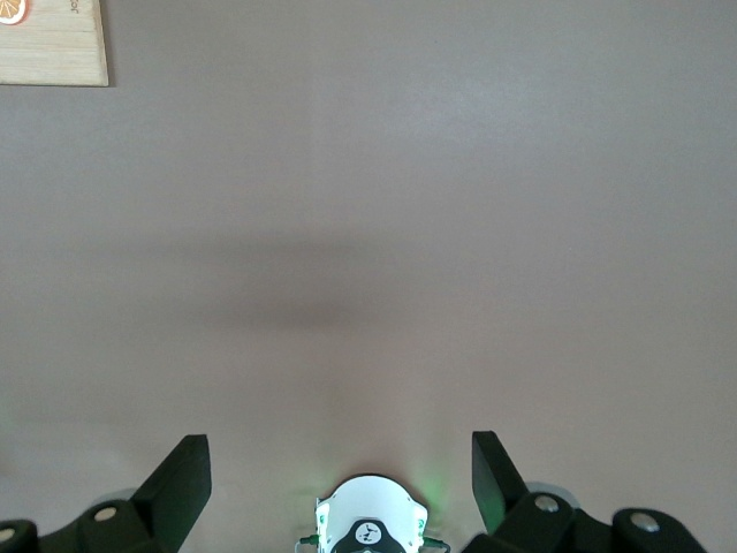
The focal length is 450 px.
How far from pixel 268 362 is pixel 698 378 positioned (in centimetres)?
66.5

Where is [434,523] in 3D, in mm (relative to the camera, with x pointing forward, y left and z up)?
(770, -110, -427)

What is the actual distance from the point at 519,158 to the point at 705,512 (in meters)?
0.668

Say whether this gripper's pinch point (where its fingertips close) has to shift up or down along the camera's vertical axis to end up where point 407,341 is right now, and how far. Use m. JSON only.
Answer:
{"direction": "down", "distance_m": 0.038}

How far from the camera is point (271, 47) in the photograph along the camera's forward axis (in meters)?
0.590

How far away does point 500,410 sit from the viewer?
70.8 centimetres

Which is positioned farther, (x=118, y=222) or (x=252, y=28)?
(x=118, y=222)

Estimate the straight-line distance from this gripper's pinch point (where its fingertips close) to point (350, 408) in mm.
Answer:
577

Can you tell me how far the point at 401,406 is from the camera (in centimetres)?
71.5

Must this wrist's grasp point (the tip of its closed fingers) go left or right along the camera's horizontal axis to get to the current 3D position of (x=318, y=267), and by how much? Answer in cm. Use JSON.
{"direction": "left", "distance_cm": 6.8}

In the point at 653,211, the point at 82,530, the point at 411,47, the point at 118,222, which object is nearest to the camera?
the point at 82,530

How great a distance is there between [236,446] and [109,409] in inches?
8.73

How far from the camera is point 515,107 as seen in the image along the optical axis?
0.594 metres

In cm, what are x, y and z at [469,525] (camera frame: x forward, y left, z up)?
(76.8, -17.0, -43.0)

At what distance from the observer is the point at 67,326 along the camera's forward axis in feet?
2.324

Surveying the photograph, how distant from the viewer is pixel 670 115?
0.587 metres

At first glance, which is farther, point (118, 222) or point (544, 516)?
point (118, 222)

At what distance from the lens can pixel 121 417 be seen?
747mm

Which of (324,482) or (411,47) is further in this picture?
(324,482)

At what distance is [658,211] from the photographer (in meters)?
0.618

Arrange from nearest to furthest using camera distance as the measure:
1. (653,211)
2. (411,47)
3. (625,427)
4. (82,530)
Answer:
(82,530)
(411,47)
(653,211)
(625,427)

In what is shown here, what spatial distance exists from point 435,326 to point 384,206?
19.7 cm

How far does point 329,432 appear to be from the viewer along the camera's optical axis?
734 millimetres

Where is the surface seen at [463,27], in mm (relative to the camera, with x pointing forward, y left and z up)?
(572, -119, 325)

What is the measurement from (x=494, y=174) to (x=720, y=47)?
0.316 meters

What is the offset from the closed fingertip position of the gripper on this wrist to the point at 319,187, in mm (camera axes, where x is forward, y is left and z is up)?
(469, 63, 189)

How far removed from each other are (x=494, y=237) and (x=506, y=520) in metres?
0.567
